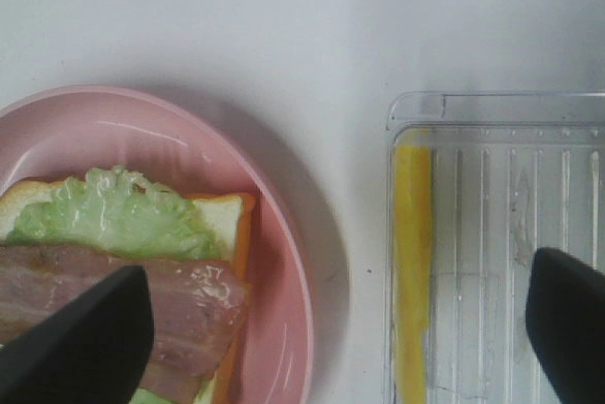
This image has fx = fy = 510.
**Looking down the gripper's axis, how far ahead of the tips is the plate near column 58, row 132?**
Looks like 14.3 cm.

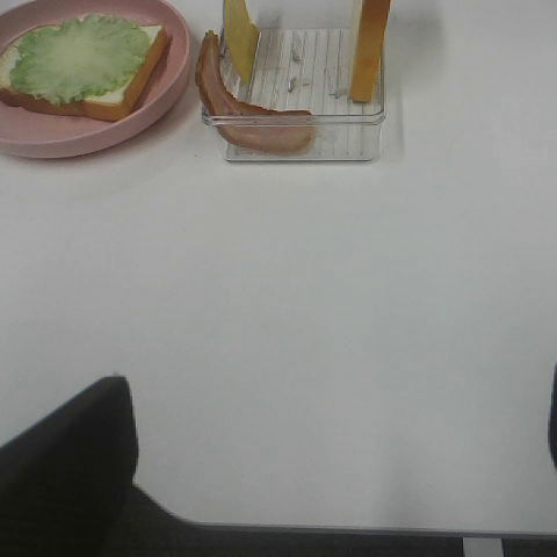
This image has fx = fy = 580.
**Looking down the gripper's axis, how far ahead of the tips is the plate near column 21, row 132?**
Looks like 37.1 cm.

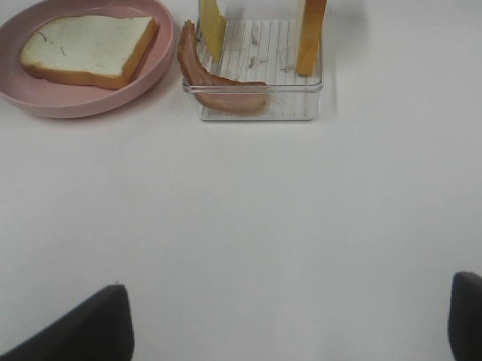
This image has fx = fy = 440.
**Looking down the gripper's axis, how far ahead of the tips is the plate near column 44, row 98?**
Looks like 37.1 cm.

